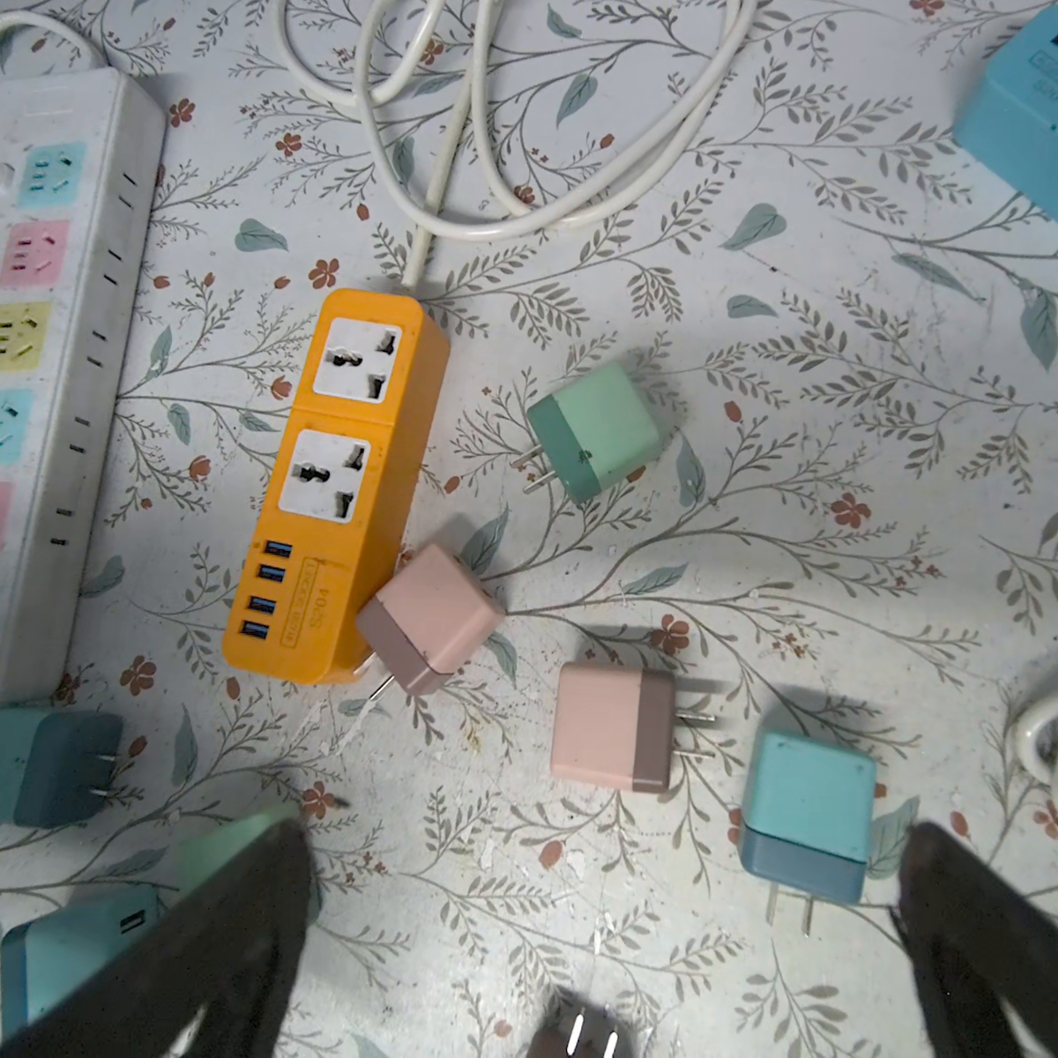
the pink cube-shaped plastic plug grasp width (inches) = 2
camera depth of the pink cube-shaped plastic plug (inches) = 9
